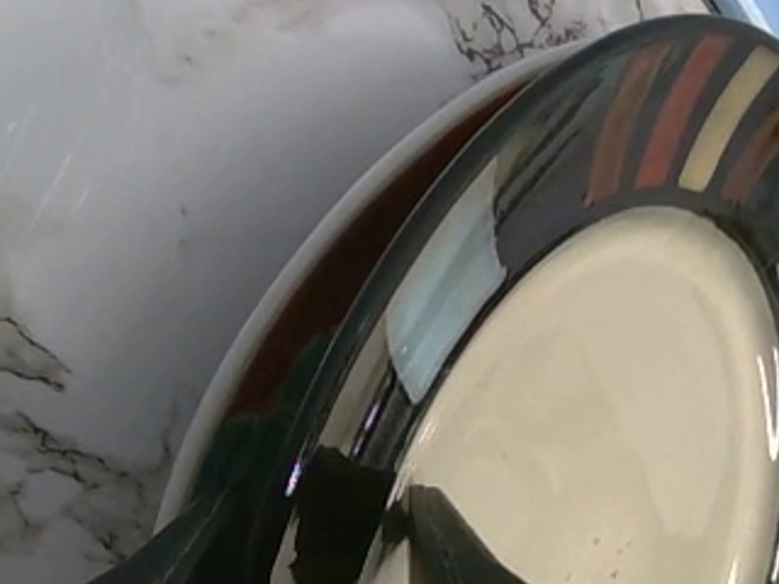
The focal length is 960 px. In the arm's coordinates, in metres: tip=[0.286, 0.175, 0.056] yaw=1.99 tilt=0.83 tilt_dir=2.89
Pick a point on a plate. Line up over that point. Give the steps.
Plate: at (614, 337)
Where the gripper would land: (323, 492)
Gap right in the image: about 0.077 m
Gap up in the image: about 0.013 m
Image right, in the arm's axes = (cos(yaw), sin(yaw)) = (cos(1.99), sin(1.99)) = (-0.407, 0.913)
Image up, in the arm's axes = (-sin(yaw), cos(yaw)) = (-0.913, -0.407)
Move = gap right * image right + gap up * image up = 0.077 * (-0.407, 0.913) + 0.013 * (-0.913, -0.407) = (-0.043, 0.065) m
Target = tip + move = (0.286, 0.175) + (-0.043, 0.065) = (0.243, 0.240) m
Length of the move = sqrt((-0.043)^2 + 0.065^2) = 0.078 m
Lined up before the move (within 0.02 m)? 0.078 >= 0.02, so no
